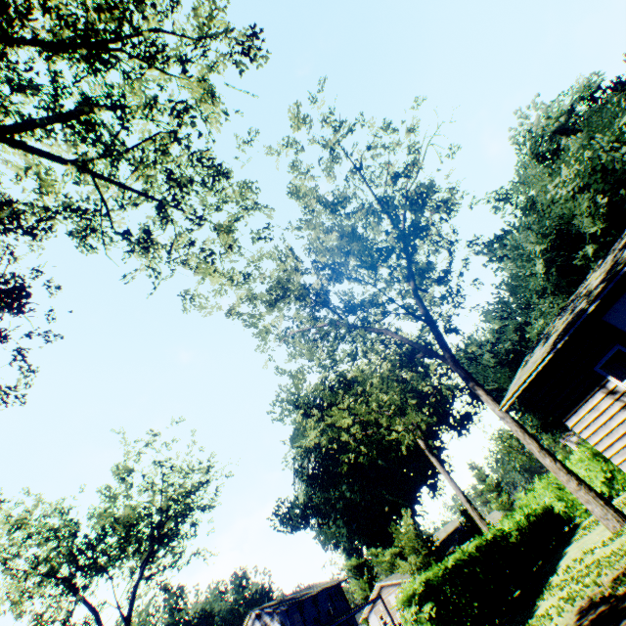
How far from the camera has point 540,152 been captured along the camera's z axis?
111 feet

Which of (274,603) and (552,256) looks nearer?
(552,256)

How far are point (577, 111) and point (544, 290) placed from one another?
1960 cm

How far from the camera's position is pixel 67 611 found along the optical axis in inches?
1199

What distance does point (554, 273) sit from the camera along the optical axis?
26062 mm

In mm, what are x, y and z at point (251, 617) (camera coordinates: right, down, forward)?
(-7336, 36565, 37562)

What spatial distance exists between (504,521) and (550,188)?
27.4m

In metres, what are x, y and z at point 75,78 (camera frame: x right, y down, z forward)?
(-5.74, -5.67, 7.57)

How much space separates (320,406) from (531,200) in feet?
122

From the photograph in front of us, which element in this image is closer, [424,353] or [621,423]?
[621,423]

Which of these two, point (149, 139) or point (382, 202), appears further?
point (382, 202)

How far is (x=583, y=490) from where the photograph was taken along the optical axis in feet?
40.9

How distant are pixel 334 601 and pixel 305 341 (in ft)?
125

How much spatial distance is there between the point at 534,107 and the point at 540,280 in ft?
68.4

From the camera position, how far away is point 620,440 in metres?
9.48

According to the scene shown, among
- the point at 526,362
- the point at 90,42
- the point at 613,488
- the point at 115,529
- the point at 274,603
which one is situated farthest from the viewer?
the point at 274,603

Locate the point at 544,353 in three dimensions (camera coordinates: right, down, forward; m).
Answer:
(7.58, 1.33, 10.25)

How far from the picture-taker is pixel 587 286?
38.9 ft

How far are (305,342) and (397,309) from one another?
7.71m

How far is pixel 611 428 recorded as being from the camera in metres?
9.64

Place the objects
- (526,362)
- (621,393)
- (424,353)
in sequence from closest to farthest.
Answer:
(621,393), (526,362), (424,353)

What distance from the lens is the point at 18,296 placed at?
7770 millimetres

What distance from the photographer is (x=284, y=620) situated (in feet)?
113
